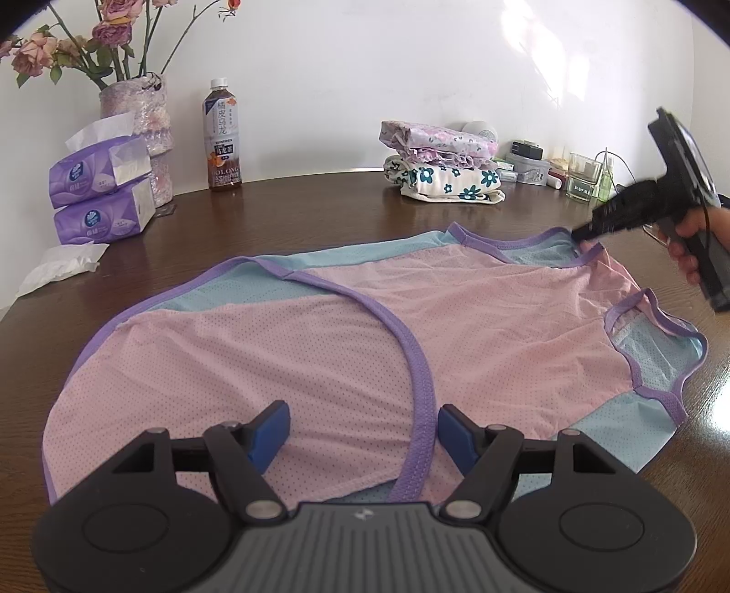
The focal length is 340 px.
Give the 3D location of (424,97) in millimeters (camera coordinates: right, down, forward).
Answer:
(128, -493, 590)

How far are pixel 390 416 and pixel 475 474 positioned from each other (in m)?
0.097

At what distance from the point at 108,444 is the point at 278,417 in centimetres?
10.5

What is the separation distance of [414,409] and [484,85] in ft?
2.550

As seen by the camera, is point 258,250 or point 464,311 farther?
point 258,250

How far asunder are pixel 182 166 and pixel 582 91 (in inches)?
41.04

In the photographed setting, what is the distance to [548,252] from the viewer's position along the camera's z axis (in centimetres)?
34.2

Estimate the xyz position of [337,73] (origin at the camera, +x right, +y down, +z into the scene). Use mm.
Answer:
(-53, -494, 516)

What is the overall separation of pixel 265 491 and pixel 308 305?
0.610 feet

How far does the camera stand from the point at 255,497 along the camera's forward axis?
0.206 feet

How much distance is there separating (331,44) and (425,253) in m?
0.510

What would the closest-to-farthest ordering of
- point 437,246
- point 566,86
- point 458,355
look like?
point 458,355
point 437,246
point 566,86

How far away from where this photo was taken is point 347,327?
0.225m

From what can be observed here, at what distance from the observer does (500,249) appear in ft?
1.104

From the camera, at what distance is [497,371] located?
0.641 ft

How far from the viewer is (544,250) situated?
0.344m

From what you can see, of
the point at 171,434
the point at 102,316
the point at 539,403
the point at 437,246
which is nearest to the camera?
the point at 171,434

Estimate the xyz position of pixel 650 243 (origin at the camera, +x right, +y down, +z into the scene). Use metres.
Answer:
(0.555, -0.168, 0.469)

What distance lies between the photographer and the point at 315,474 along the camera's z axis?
141mm

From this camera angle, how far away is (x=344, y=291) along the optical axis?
253 mm

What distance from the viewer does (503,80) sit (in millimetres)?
590

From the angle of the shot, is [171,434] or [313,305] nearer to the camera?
[171,434]
